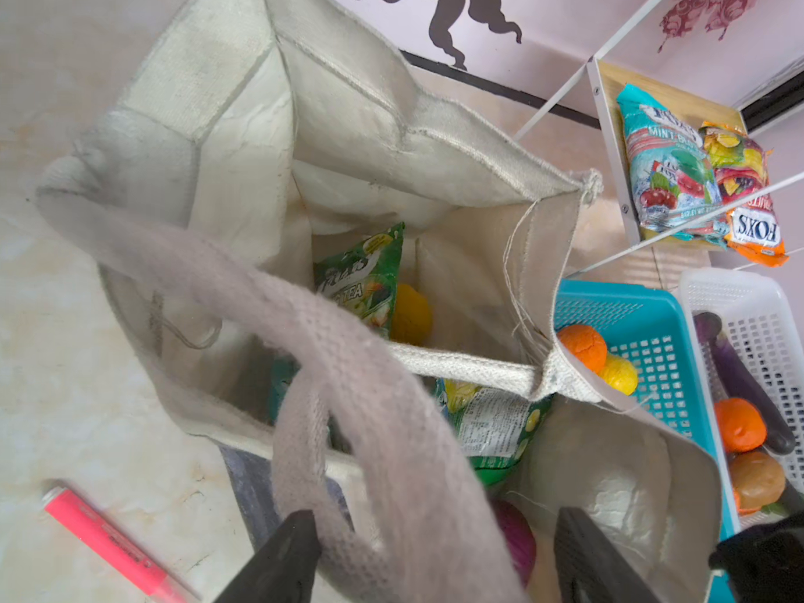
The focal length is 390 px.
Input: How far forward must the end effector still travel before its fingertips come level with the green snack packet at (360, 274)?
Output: Around 25.1cm forward.
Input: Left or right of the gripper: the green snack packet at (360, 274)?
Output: It's left for the green snack packet at (360, 274).
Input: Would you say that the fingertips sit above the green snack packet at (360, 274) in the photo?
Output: No.
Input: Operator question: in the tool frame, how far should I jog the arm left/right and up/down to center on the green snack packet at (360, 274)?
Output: It's 5.7cm left and 3.5cm down.
